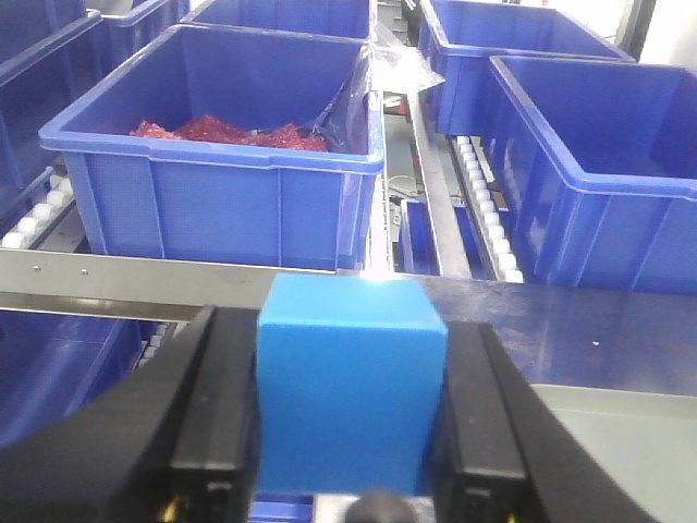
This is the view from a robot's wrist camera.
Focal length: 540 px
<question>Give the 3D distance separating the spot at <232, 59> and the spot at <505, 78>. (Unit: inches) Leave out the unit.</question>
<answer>17.9</answer>
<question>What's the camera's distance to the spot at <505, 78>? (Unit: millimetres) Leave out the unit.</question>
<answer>818</answer>
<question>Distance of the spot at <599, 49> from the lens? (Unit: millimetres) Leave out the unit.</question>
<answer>1046</answer>
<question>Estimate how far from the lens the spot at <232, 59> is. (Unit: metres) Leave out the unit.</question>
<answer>0.937</answer>
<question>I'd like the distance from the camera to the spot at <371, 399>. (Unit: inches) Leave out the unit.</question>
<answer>3.9</answer>
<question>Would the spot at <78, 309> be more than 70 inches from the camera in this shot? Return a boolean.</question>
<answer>false</answer>
